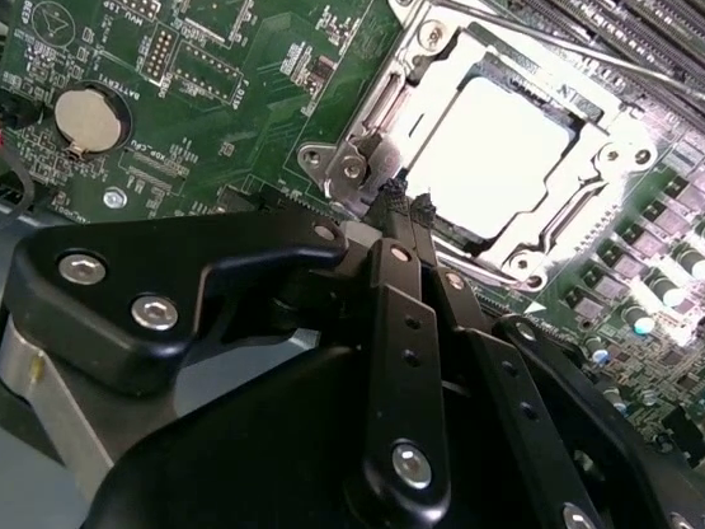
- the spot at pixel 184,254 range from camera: 8.6 cm.
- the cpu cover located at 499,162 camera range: 15.8 cm.
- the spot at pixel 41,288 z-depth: 6.8 cm.
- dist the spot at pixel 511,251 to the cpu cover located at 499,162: 3.4 cm.
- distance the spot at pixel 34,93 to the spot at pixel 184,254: 11.2 cm.
